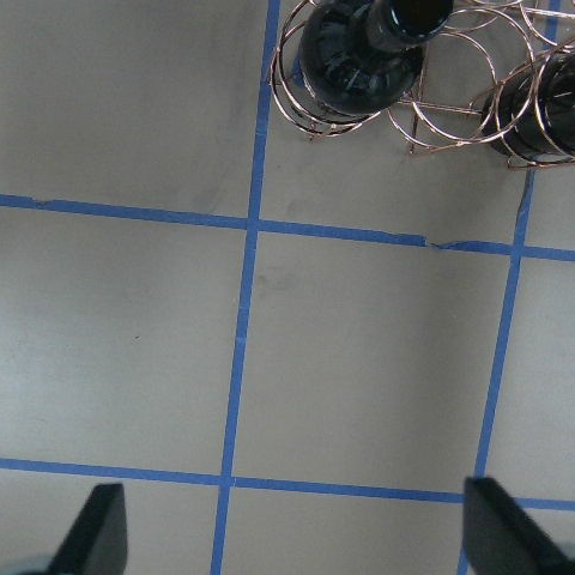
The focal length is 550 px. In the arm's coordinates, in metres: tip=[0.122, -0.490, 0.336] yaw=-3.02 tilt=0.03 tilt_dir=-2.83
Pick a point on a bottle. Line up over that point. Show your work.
Bottle: pixel (362, 54)
Going straight down, the gripper lands at: (254, 320)
Error right in the image ≈ 0.051 m
Error up in the image ≈ 0.164 m
Image right, in the arm's axes = (cos(yaw), sin(yaw)) = (cos(-3.02), sin(-3.02)) = (-0.993, -0.121)
Image up, in the arm's axes = (-sin(yaw), cos(yaw)) = (0.121, -0.993)
Move = error right × image right + error up × image up = 0.051 × (-0.993, -0.121) + 0.164 × (0.121, -0.993) = (-0.031, -0.169) m
Target = tip + move = (0.122, -0.490) + (-0.031, -0.169) = (0.091, -0.659) m
Length of the move = √((-0.031)² + (-0.169)²) = 0.172 m
Lined up before moving (within 0.02 m)? 0.172 ≥ 0.02, so no
